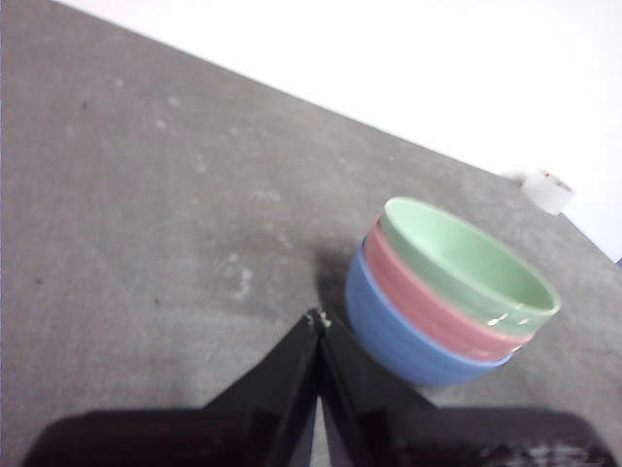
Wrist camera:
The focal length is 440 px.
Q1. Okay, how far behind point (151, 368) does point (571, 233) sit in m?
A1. Estimated 0.736 metres.

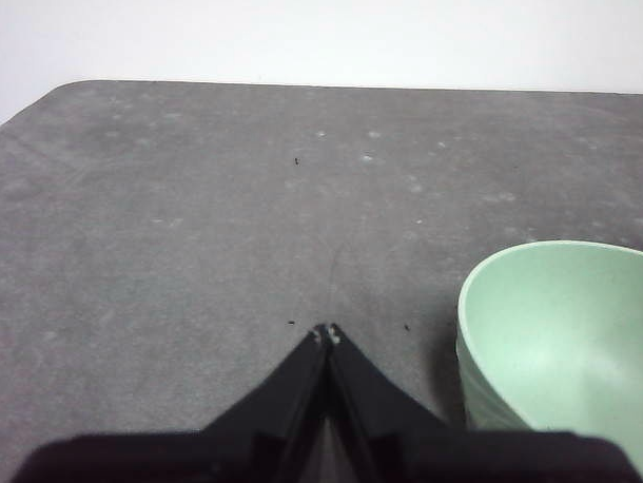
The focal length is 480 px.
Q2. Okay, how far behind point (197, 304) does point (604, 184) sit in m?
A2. Estimated 0.174 metres.

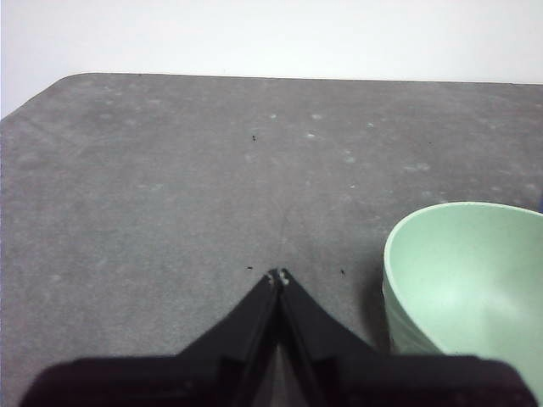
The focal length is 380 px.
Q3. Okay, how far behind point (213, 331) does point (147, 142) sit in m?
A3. Estimated 0.403 metres.

